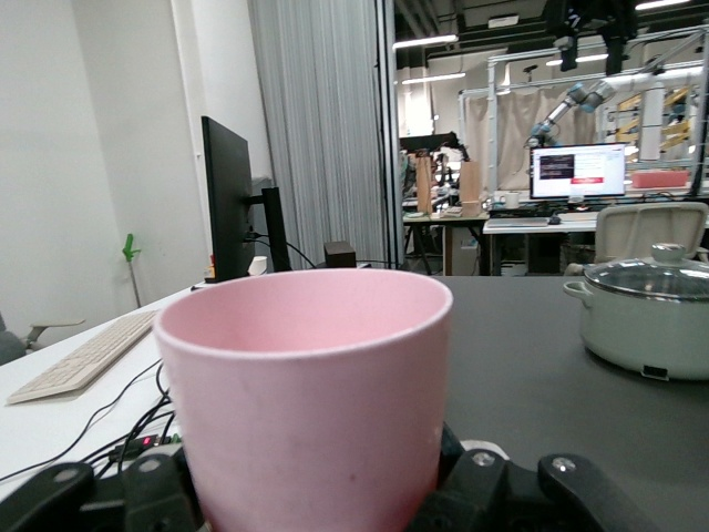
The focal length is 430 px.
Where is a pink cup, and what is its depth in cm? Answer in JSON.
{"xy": [306, 376], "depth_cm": 7.7}
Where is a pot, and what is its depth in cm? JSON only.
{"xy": [646, 305], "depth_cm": 63.6}
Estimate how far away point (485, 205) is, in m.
2.931
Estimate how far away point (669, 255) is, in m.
0.688
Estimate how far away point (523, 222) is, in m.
2.465
